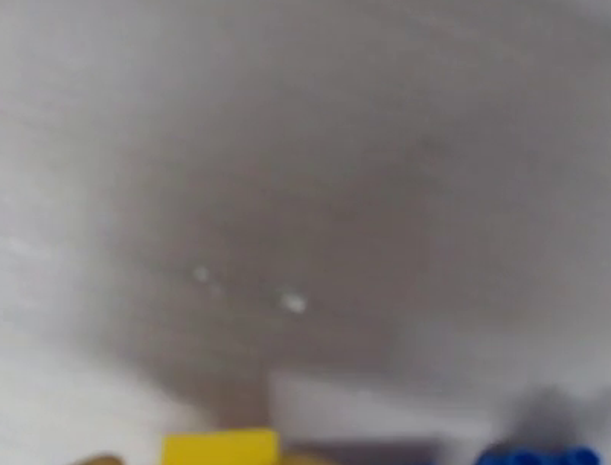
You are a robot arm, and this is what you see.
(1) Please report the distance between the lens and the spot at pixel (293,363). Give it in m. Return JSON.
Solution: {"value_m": 0.114}
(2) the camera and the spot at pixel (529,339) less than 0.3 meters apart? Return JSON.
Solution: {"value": true}
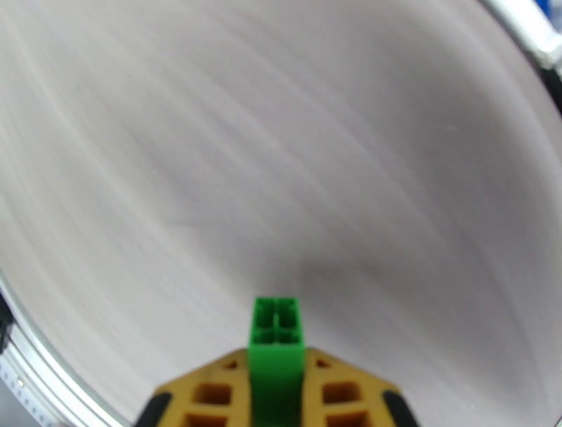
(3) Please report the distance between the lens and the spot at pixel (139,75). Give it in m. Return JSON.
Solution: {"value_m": 0.126}
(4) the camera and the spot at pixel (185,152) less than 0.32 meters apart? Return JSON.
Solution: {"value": true}
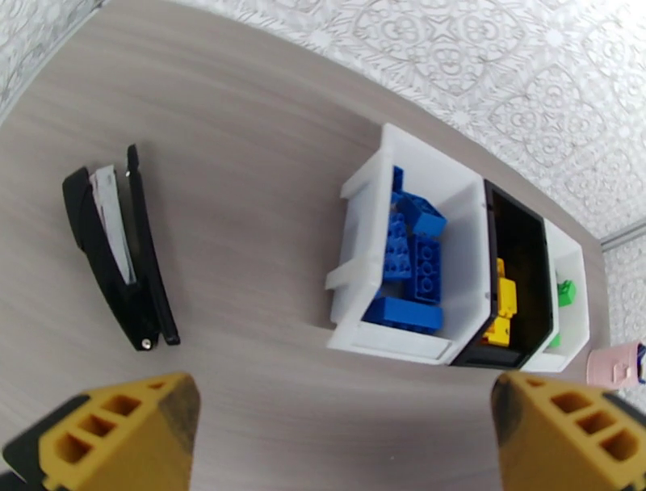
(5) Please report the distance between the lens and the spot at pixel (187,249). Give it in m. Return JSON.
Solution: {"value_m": 0.243}
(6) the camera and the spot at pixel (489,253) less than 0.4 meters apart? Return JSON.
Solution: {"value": true}
